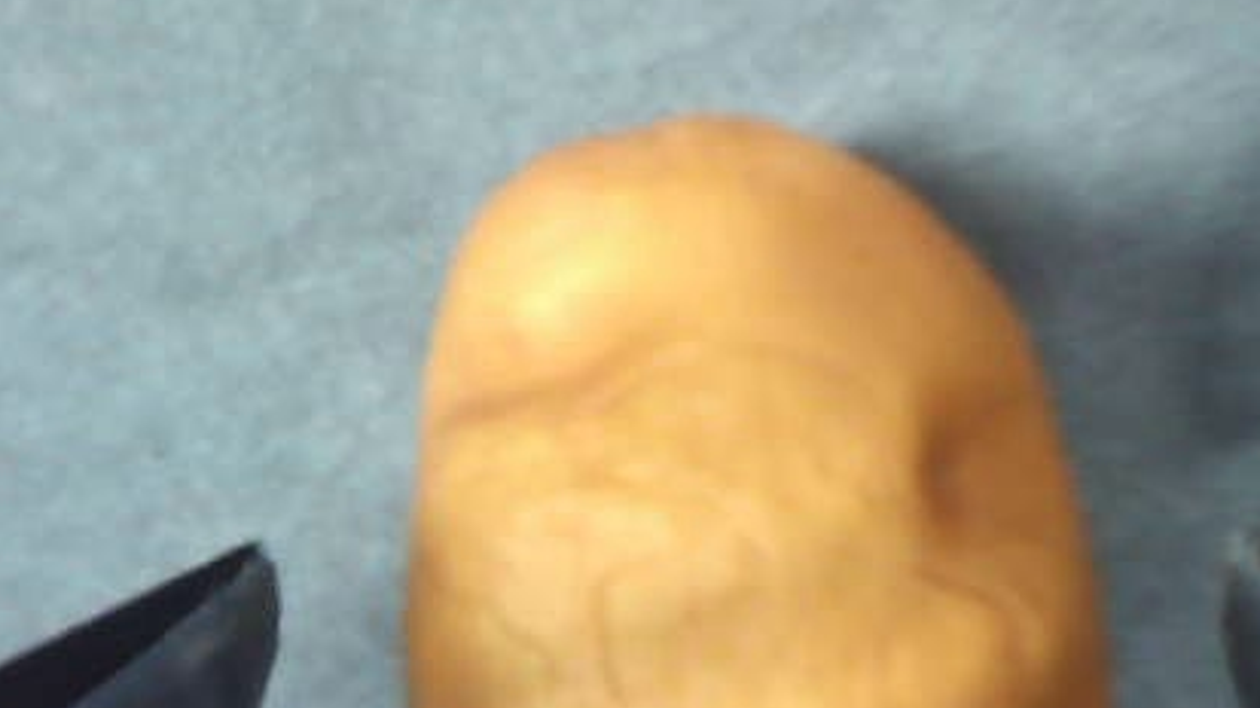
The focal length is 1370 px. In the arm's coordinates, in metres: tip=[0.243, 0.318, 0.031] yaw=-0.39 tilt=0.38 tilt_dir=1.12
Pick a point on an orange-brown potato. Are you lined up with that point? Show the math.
Orange-brown potato: at (752, 563)
Going straight down, the gripper lands at: (773, 578)
Error right in the picture ≈ -0.002 m
Error up in the picture ≈ 0.009 m
Picture right, in the arm's axes = (cos(yaw), sin(yaw)) = (cos(-0.39), sin(-0.39)) = (0.925, -0.380)
Picture up, in the arm's axes = (-sin(yaw), cos(yaw)) = (0.380, 0.925)
Move = error right · picture right + error up · picture up = -0.002 · (0.925, -0.380) + 0.009 · (0.380, 0.925) = (0.002, 0.009) m
Goal = tip + move = (0.243, 0.318) + (0.002, 0.009) = (0.245, 0.327) m
Distance to move = √(0.002² + 0.009²) = 0.009 m
Lined up (within 0.02 m)? 0.009 < 0.02, so yes
